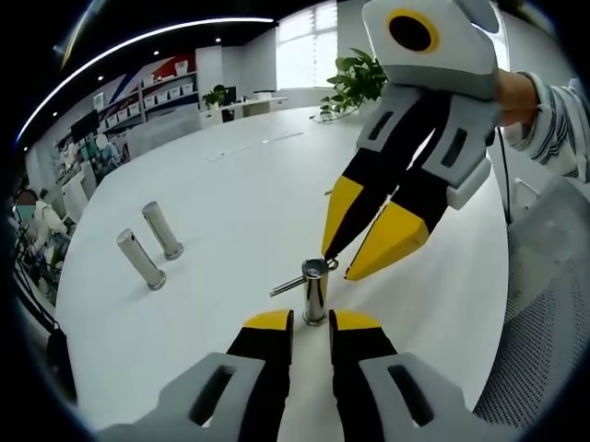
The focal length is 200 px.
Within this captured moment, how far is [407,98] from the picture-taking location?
9.4 centimetres

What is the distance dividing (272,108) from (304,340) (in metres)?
3.28

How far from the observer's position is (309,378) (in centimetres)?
9.9

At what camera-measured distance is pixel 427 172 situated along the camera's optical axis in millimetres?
78

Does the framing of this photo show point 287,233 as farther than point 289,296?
Yes

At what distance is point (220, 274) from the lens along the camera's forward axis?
166 millimetres

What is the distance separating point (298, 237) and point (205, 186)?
0.21 m

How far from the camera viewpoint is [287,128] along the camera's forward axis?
2.011 ft

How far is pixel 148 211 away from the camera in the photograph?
0.459 ft

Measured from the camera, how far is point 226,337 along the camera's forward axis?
120 mm

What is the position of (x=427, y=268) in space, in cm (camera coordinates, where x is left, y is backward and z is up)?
(-11.9, -16.5, -4.3)

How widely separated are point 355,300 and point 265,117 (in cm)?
99.3

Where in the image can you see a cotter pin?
(293, 284)

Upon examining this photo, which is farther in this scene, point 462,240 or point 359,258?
point 462,240

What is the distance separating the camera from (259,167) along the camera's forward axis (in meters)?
0.35

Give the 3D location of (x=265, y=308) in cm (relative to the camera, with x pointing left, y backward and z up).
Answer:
(3.3, -14.2, -6.6)

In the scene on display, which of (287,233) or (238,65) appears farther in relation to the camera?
(238,65)

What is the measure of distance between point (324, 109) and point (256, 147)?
1.282ft
